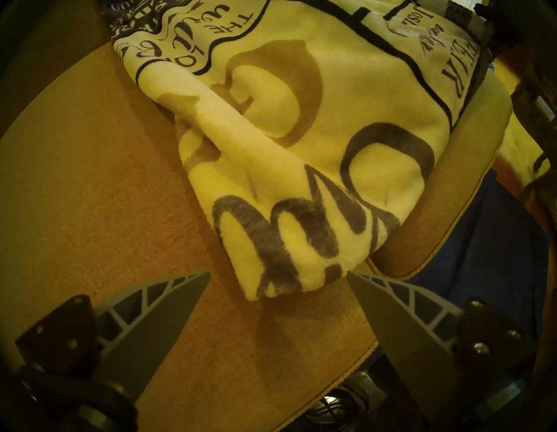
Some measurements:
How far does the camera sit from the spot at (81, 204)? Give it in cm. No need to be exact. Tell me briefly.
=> Around 18 cm.
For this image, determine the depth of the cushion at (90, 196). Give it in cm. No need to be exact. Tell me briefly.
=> It's roughly 18 cm from the lens.
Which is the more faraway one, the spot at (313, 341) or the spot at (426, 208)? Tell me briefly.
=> Farther: the spot at (426, 208)
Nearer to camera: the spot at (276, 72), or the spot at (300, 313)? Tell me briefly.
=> The spot at (300, 313).
